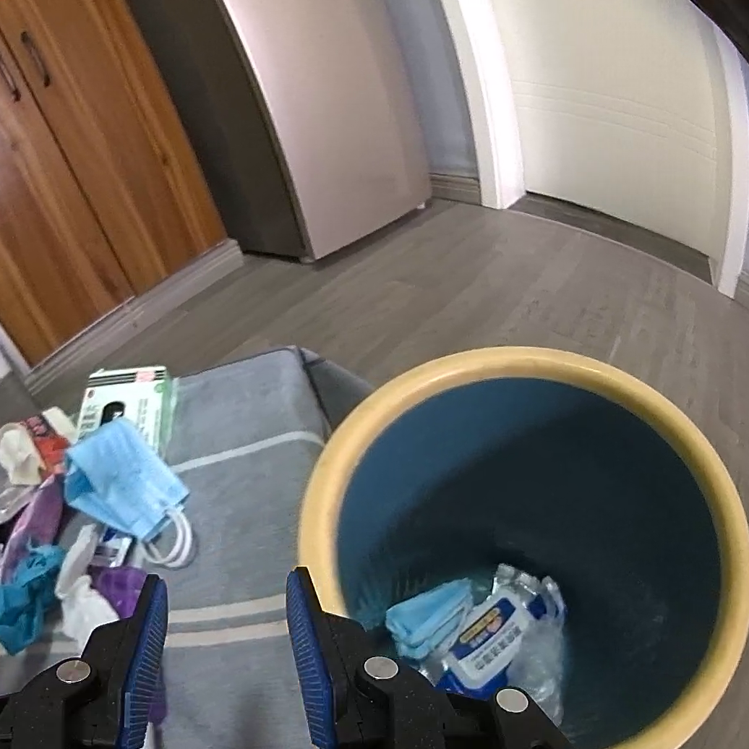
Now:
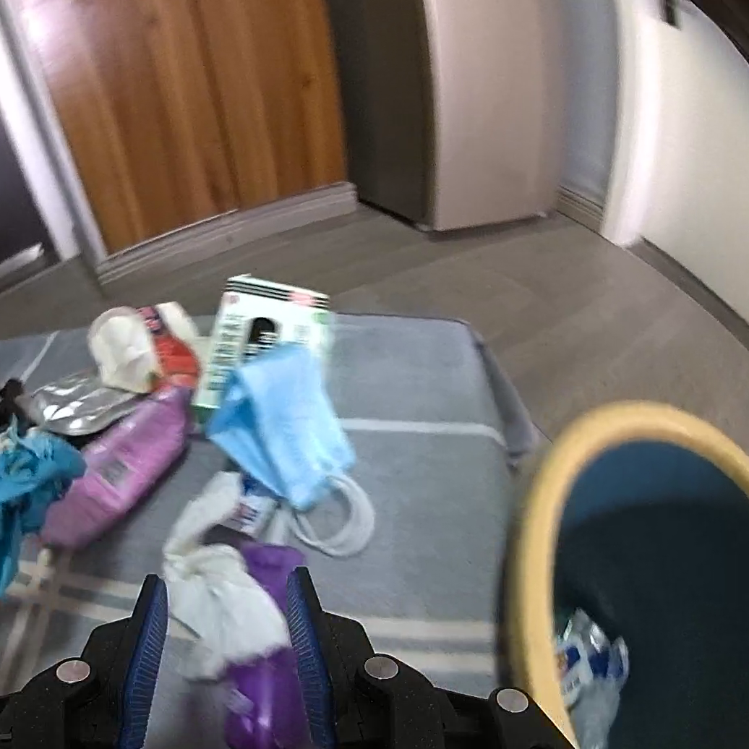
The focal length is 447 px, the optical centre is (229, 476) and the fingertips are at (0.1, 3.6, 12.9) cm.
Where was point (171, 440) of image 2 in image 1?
[58, 512]
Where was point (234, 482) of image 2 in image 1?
[89, 531]
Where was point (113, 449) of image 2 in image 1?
[23, 529]
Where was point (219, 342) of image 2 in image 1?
[80, 431]
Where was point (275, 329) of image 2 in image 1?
[122, 408]
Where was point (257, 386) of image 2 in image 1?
[83, 460]
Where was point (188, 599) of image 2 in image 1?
[71, 621]
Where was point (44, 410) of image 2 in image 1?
out of view
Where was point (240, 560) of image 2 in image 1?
[96, 586]
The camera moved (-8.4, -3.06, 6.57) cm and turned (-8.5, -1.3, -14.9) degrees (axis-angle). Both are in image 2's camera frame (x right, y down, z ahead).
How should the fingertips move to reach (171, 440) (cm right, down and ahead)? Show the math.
Match in image 1: (58, 512)
Lens distortion: too large to triangulate
Estimated depth ≈ 24.8 cm
Right of the camera = (x - centre x) * depth / focal length = (171 - 229) * 24.8 / 447 = -3.2 cm
Down from the camera = (y - centre y) * depth / focal length = (440 - 476) * 24.8 / 447 = -2.0 cm
Offset = (right, down, depth) - fingertips = (-3.2, -2.0, 24.8) - (0.1, 3.6, 12.9) = (-3.3, -5.6, 11.9) cm
If I closed now, would that point be between the fingertips? no
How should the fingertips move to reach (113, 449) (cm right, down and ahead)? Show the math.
Match in image 1: (23, 529)
Lens distortion: too large to triangulate
Estimated depth ≈ 22.9 cm
Right of the camera ≈ -6.1 cm
Down from the camera ≈ -1.4 cm
Offset = (right, down, depth) - fingertips = (-6.1, -1.4, 22.9) - (0.1, 3.6, 12.9) = (-6.2, -5.0, 10.0) cm
If I closed now, would that point be between the fingertips? no
